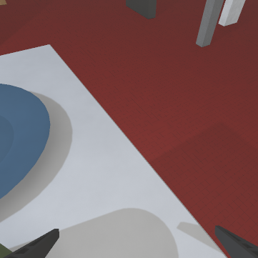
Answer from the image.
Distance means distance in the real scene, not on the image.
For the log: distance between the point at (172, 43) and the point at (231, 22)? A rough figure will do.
Estimated: 88 cm.
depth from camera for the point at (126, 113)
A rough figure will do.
Maybe 118 cm.
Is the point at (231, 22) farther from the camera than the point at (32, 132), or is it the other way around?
The point at (231, 22), I'd say.
